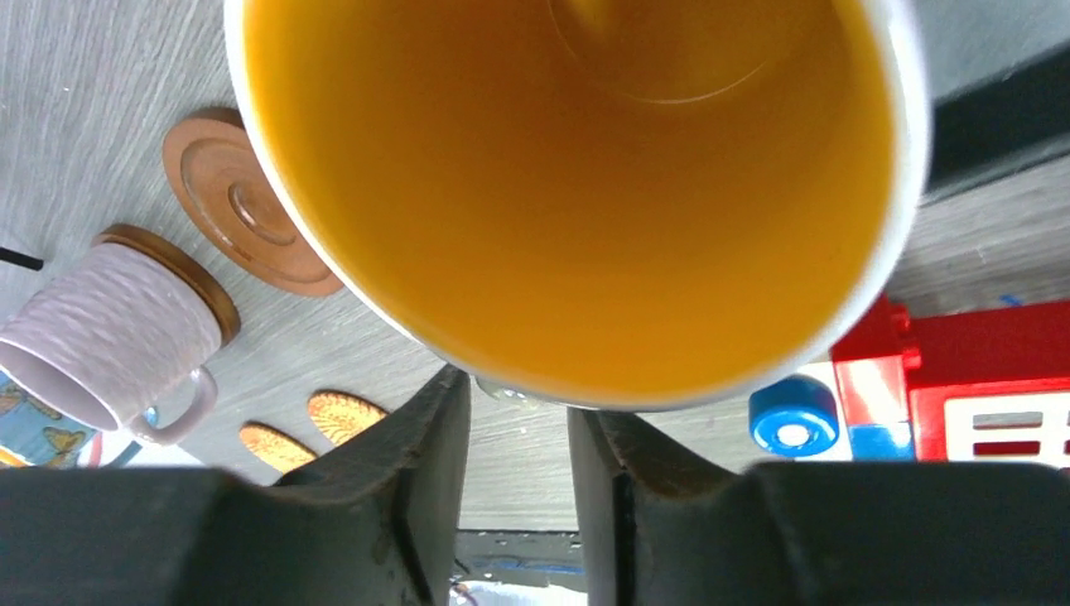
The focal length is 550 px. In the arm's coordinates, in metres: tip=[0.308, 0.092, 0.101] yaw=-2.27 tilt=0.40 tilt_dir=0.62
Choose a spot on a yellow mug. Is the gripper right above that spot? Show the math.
Yellow mug: at (599, 183)
Spot straight below the gripper: (610, 200)
Error right in the image ≈ 0.011 m, after correcting for the viewing angle (in raw pixels, the point is left of the landing spot)
Error up in the image ≈ 0.048 m
Image right, in the arm's axes = (cos(yaw), sin(yaw)) = (cos(-2.27), sin(-2.27)) = (-0.644, -0.765)
Image up, in the arm's axes = (-sin(yaw), cos(yaw)) = (0.765, -0.644)
Move = error right × image right + error up × image up = 0.011 × (-0.644, -0.765) + 0.048 × (0.765, -0.644) = (0.030, -0.039) m
Target = tip + move = (0.308, 0.092) + (0.030, -0.039) = (0.338, 0.053) m
Distance to move = √(0.030² + (-0.039)²) = 0.049 m
Lined up (within 0.02 m)? 0.049 ≥ 0.02, so no
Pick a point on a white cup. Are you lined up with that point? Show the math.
White cup: at (116, 333)
Spot straight below the gripper: (610, 200)
Error right in the image ≈ -0.273 m
Error up in the image ≈ -0.120 m
Image right, in the arm's axes = (cos(yaw), sin(yaw)) = (cos(-2.27), sin(-2.27)) = (-0.644, -0.765)
Image up, in the arm's axes = (-sin(yaw), cos(yaw)) = (0.765, -0.644)
Move = error right × image right + error up × image up = -0.273 × (-0.644, -0.765) + (-0.120) × (0.765, -0.644) = (0.084, 0.286) m
Target = tip + move = (0.308, 0.092) + (0.084, 0.286) = (0.392, 0.378) m
Distance to move = √(0.084² + 0.286²) = 0.298 m
Lined up (within 0.02 m)? 0.298 ≥ 0.02, so no
